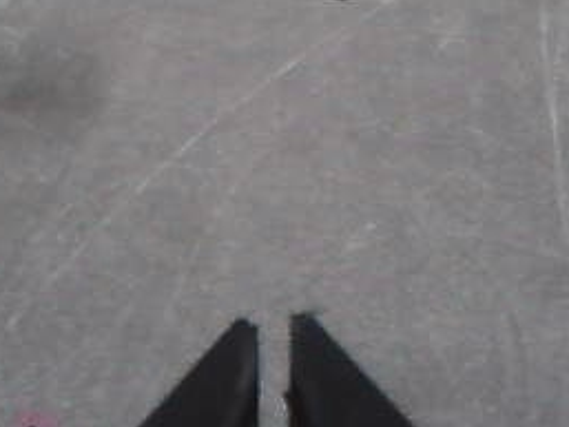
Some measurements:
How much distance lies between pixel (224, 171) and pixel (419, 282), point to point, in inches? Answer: 3.0
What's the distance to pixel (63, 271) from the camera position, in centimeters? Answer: 29.5
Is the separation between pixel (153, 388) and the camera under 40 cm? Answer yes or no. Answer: yes
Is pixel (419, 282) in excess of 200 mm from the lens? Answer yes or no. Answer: yes
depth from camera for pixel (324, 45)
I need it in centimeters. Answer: 41.4
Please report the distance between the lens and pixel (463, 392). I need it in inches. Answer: 11.0
